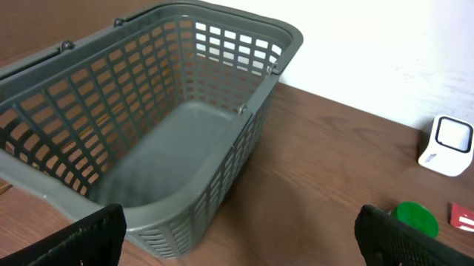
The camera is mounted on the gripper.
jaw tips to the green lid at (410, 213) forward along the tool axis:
0.233 m
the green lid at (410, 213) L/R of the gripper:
right
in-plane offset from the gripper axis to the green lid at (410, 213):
right: 0.291 m and down: 0.228 m
